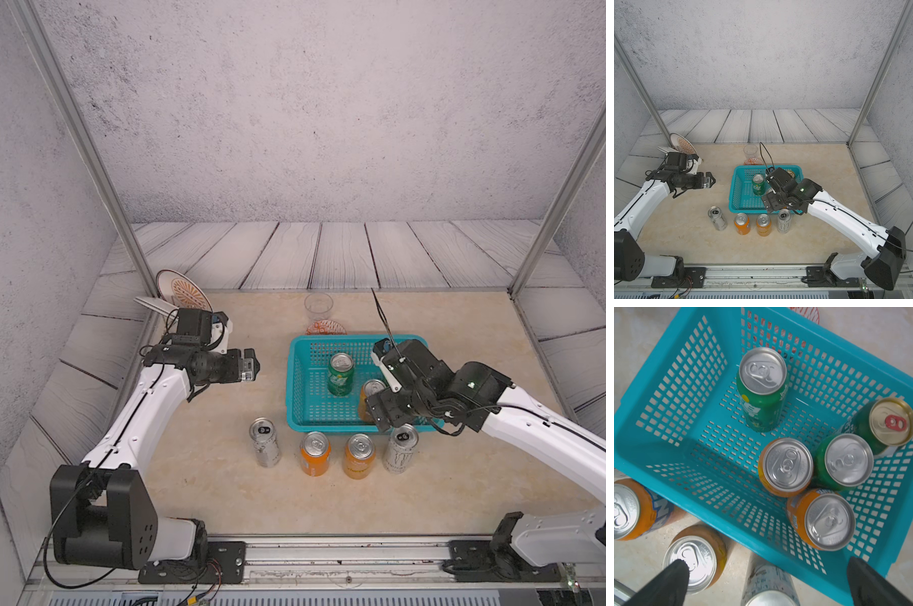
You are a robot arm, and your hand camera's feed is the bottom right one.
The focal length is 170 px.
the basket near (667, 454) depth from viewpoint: 10.0 in
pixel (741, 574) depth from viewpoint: 10.6 in
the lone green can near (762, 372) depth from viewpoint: 7.7 in
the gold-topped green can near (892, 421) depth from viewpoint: 7.3 in
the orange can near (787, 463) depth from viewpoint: 7.0 in
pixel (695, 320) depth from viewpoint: 8.8 in
